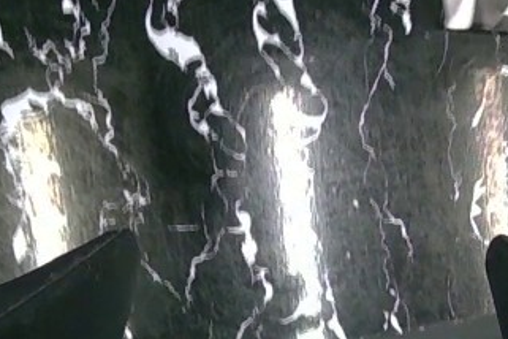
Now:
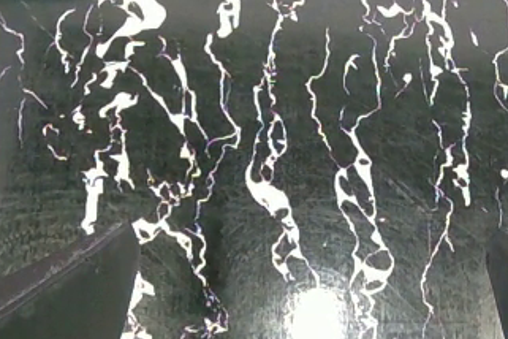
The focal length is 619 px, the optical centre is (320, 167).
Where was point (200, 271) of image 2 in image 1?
[109, 141]
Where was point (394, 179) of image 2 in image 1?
[323, 10]
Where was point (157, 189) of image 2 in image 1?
[41, 52]
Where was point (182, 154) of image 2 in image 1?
[65, 7]
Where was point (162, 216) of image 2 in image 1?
[53, 83]
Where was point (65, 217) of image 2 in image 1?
out of view
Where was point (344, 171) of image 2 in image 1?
[262, 7]
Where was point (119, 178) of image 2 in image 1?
out of view
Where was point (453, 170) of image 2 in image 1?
out of view
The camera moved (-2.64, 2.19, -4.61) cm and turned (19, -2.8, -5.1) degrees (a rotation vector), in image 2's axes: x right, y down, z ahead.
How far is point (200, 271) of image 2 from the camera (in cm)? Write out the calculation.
Match in image 1: (109, 141)
Lens distortion: small
With the camera's turn undone = (109, 141) rotated by (-19, 2.8, 5.1) degrees = (129, 332)
Parallax in x = 129 − 200 = -71 px
Pixels from centre = 129 − 320 = -191 px
Depth = (focal length × move right − pixels from centre × move ahead) / parallax = (619 × (-2.64) − (-191) × (-4.61)) / (-71) = (-1634.16 − 880.51) / (-71) = -2514.67 / (-71) = 35.4 cm
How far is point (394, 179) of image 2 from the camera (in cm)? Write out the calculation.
Match in image 1: (323, 10)
Lens distortion: small
With the camera's turn undone = (323, 10) rotated by (-19, 2.8, 5.1) degrees = (358, 221)
Parallax in y = 221 − 179 = 42 px
Pixels from centre = 221 − 167 = 54 px
Depth = (focal length × move down − pixels from centre × move ahead) / parallax = (619 × 2.19 − 54 × (-4.61)) / 42 = (1355.61 − (-248.94)) / 42 = 1604.55 / 42 = 38.2 cm
